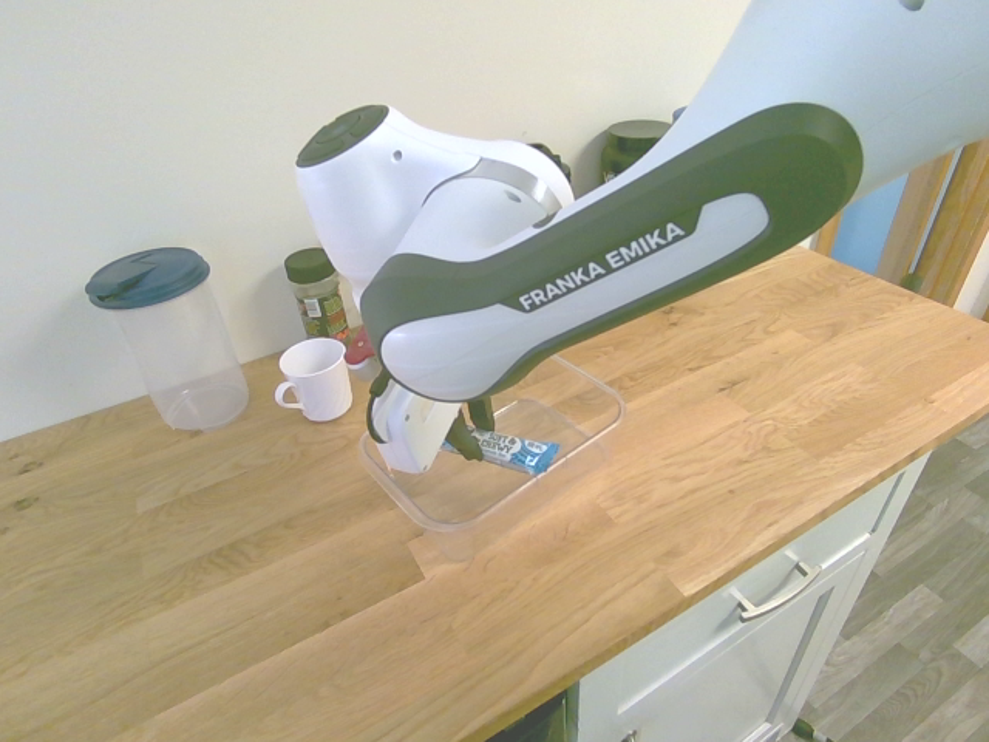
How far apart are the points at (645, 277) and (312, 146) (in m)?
0.23
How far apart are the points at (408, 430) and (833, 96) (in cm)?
34.5
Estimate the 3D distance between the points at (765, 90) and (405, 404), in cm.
31.7
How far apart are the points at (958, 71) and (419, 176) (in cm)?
26.4
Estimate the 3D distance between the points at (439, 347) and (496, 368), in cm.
3.3
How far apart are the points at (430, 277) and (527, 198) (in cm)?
9.3
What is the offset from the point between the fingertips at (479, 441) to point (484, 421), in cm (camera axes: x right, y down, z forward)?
0.5, -2.2, -1.1
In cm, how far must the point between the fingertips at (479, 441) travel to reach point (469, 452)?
2.6
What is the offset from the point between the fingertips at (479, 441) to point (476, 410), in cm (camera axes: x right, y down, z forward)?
-0.3, -3.4, -2.2
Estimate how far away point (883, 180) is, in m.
0.25
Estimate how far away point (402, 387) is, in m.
0.47
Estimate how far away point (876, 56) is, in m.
0.22
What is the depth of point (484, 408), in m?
0.60
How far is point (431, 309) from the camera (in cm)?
30.5
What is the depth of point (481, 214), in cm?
33.9
